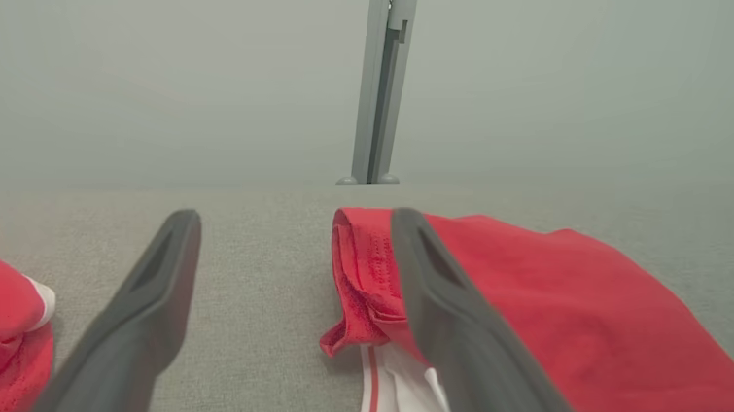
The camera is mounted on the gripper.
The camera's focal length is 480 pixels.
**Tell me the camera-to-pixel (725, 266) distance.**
433 mm.

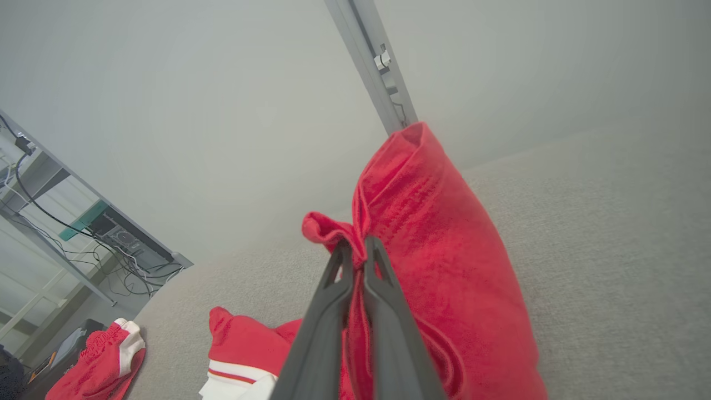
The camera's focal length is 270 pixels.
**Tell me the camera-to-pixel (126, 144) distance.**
770 mm.

